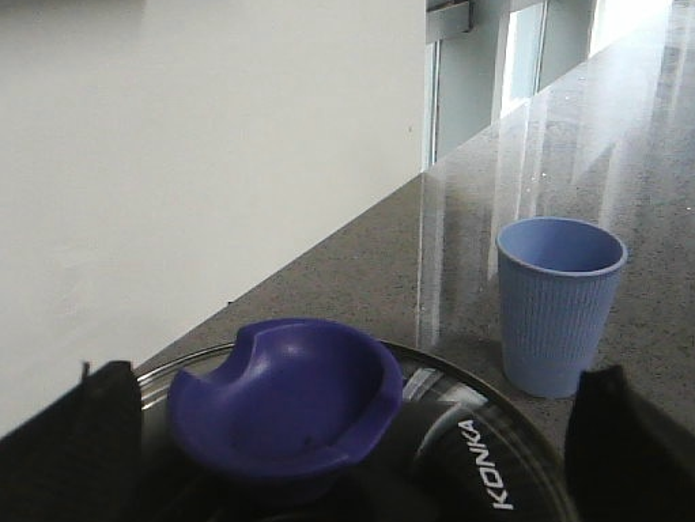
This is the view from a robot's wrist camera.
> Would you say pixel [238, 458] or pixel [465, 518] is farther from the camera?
pixel [465, 518]
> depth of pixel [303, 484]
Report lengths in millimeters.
166 millimeters
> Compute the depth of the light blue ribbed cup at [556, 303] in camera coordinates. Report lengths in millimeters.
427 millimeters
